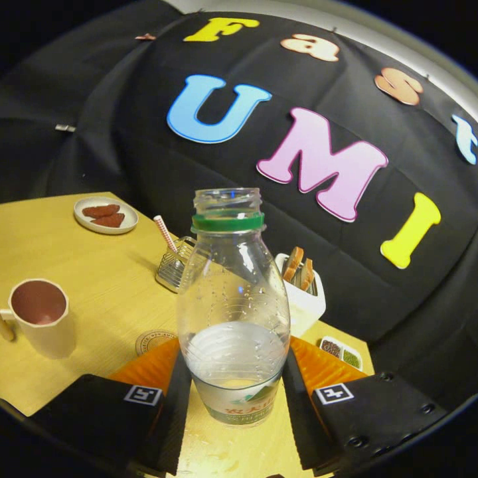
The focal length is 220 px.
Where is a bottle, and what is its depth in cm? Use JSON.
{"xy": [234, 317], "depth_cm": 9.0}
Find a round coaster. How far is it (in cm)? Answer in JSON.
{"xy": [154, 337], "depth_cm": 30.2}
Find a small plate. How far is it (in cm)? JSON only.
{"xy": [91, 201], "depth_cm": 59.9}
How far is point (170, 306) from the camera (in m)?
0.40
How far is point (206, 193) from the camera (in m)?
0.09
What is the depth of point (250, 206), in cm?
8.9
